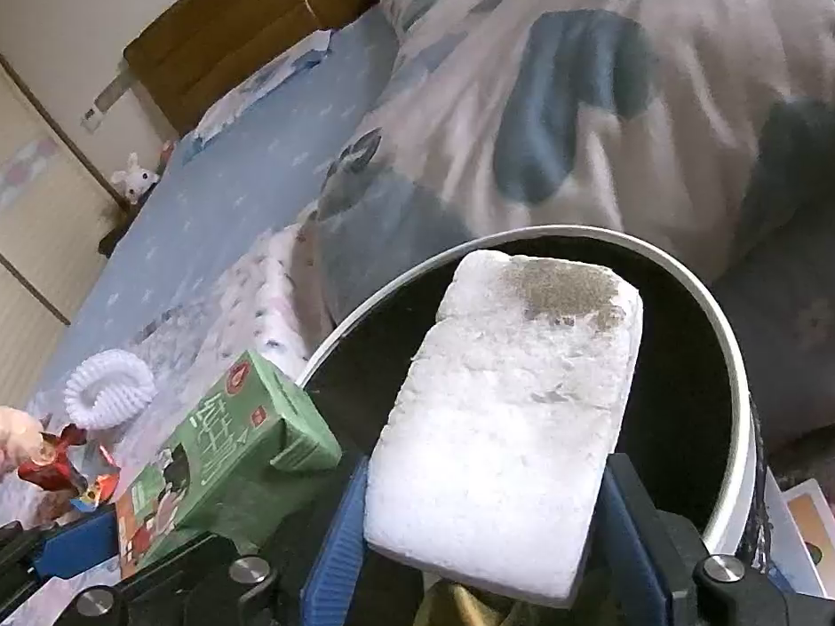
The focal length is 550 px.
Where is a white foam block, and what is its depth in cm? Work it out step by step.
Location: (496, 445)
Edge pixels: (401, 389), (613, 447)
Size in pixels = √((613 - 401)² + (447 - 389)²) = 220 px
Actual size ≈ 4.8 cm
Distance from the camera = focal length × actual size / size in pixels = 550 × 4.8 / 220 = 12.0 cm
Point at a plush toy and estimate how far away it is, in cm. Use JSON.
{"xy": [136, 180], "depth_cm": 199.0}
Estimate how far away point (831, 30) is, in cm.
21.8
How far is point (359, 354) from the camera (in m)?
0.262
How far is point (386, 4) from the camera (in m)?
1.368
